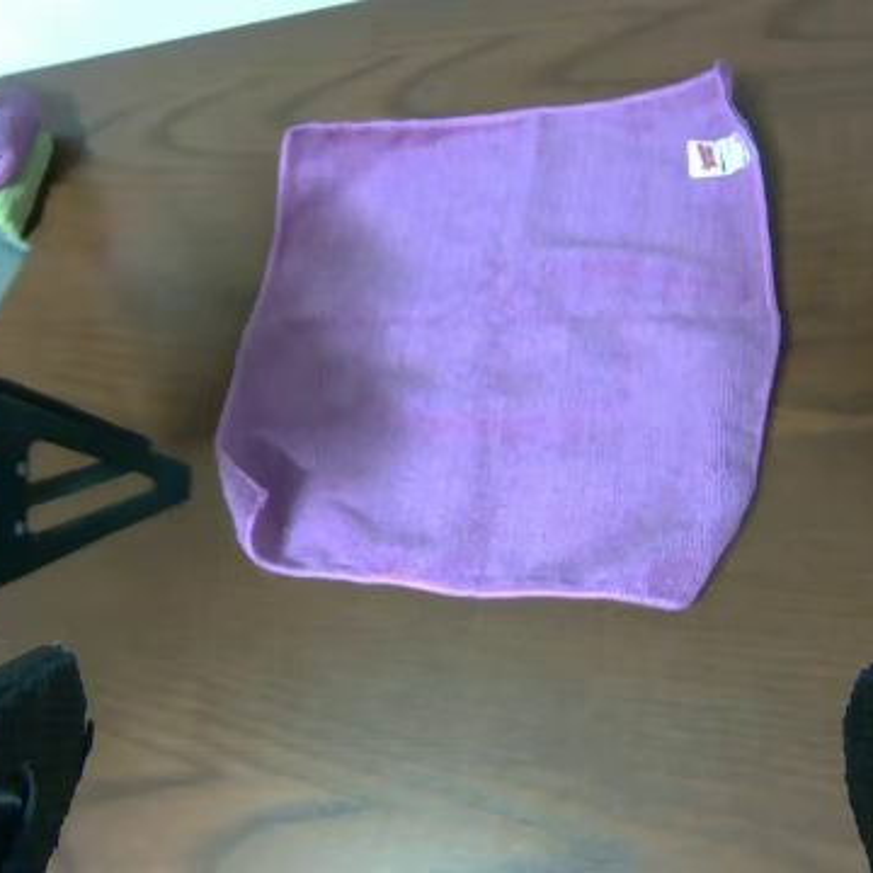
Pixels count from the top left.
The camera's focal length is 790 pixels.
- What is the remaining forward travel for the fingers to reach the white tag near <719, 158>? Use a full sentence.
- For the fingertips to be even with the white tag near <719, 158>, the arm must advance 14.5 inches.
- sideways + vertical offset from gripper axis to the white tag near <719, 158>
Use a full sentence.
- Getting the TCP in line with the white tag near <719, 158> takes 5.3 inches to the right and 1.2 inches up.
